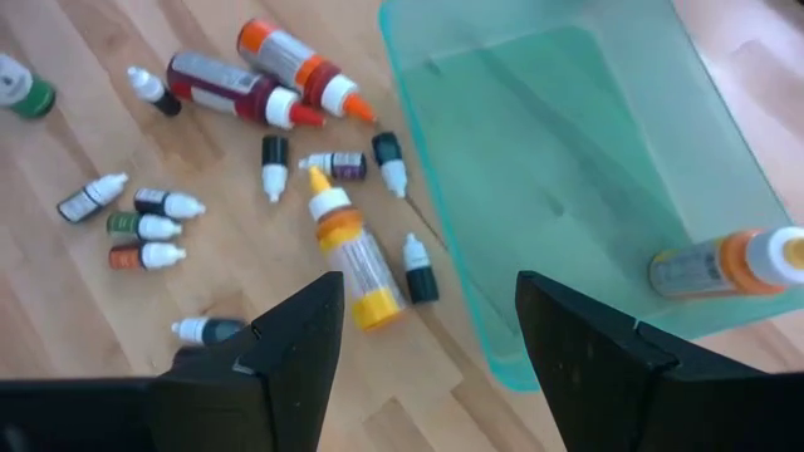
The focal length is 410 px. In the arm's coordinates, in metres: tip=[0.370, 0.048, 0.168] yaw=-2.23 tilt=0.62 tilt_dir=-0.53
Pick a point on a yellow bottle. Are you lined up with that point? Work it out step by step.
Yellow bottle: pixel (347, 244)
Where the gripper would land, going straight down: (438, 317)
Offset right in the image ≈ -0.056 m
Offset up in the image ≈ 0.045 m
Image right, in the arm's axes = (cos(yaw), sin(yaw)) = (cos(-2.23), sin(-2.23)) = (-0.612, -0.790)
Image up, in the arm's axes = (-sin(yaw), cos(yaw)) = (0.790, -0.612)
Move = offset right × image right + offset up × image up = -0.056 × (-0.612, -0.790) + 0.045 × (0.790, -0.612) = (0.070, 0.017) m
Goal = tip + move = (0.370, 0.048) + (0.070, 0.017) = (0.440, 0.065) m
Distance to move = √(0.070² + 0.017²) = 0.072 m
Lined up (within 0.02 m)? 0.072 ≥ 0.02, so no
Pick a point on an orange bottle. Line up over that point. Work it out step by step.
Orange bottle: pixel (746, 263)
Where the gripper would land, going straight down: (438, 317)
Offset right in the image ≈ 0.156 m
Offset up in the image ≈ 0.024 m
Image right, in the arm's axes = (cos(yaw), sin(yaw)) = (cos(-2.23), sin(-2.23)) = (-0.612, -0.790)
Image up, in the arm's axes = (-sin(yaw), cos(yaw)) = (0.790, -0.612)
Move = offset right × image right + offset up × image up = 0.156 × (-0.612, -0.790) + 0.024 × (0.790, -0.612) = (-0.077, -0.138) m
Goal = tip + move = (0.370, 0.048) + (-0.077, -0.138) = (0.293, -0.090) m
Distance to move = √((-0.077)² + (-0.138)²) = 0.158 m
Lined up already (within 0.02 m)? 0.158 ≥ 0.02, so no
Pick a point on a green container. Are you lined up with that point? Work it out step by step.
Green container: pixel (593, 170)
Where the gripper would land, going straight down: (438, 317)
Offset right in the image ≈ 0.118 m
Offset up in the image ≈ 0.108 m
Image right, in the arm's axes = (cos(yaw), sin(yaw)) = (cos(-2.23), sin(-2.23)) = (-0.612, -0.790)
Image up, in the arm's axes = (-sin(yaw), cos(yaw)) = (0.790, -0.612)
Move = offset right × image right + offset up × image up = 0.118 × (-0.612, -0.790) + 0.108 × (0.790, -0.612) = (0.013, -0.159) m
Goal = tip + move = (0.370, 0.048) + (0.013, -0.159) = (0.383, -0.111) m
Distance to move = √(0.013² + (-0.159)²) = 0.160 m
Lined up (within 0.02 m)? 0.160 ≥ 0.02, so no
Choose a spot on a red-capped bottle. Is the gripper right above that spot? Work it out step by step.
Red-capped bottle: pixel (244, 93)
Where the gripper would land, going straight down: (438, 317)
Offset right in the image ≈ -0.134 m
Offset up in the image ≈ 0.153 m
Image right, in the arm's axes = (cos(yaw), sin(yaw)) = (cos(-2.23), sin(-2.23)) = (-0.612, -0.790)
Image up, in the arm's axes = (-sin(yaw), cos(yaw)) = (0.790, -0.612)
Move = offset right × image right + offset up × image up = -0.134 × (-0.612, -0.790) + 0.153 × (0.790, -0.612) = (0.203, 0.012) m
Goal = tip + move = (0.370, 0.048) + (0.203, 0.012) = (0.573, 0.060) m
Distance to move = √(0.203² + 0.012²) = 0.203 m
Lined up (within 0.02 m)? 0.203 ≥ 0.02, so no
